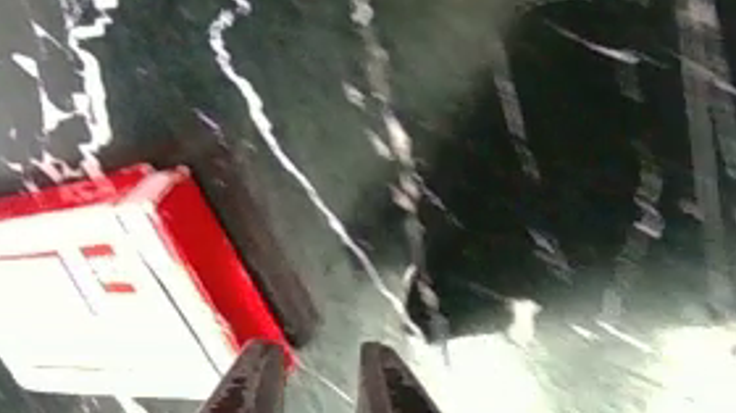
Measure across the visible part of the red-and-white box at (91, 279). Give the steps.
Actual size ~ 4.1 cm
Edge pixels: (40, 191), (159, 395)
Size in pixels = sqrt((159 - 40)**2 + (395 - 191)**2) = 236 px
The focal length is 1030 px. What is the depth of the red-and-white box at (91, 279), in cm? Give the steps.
Distance = focal length * actual size / size in pixels = 1030 * 4.1 / 236 = 17.9 cm
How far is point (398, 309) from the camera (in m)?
0.149
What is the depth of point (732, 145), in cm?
10.5
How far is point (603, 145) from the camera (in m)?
0.114
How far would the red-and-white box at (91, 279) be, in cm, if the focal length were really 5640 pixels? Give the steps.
Distance = focal length * actual size / size in pixels = 5640 * 4.1 / 236 = 98.0 cm
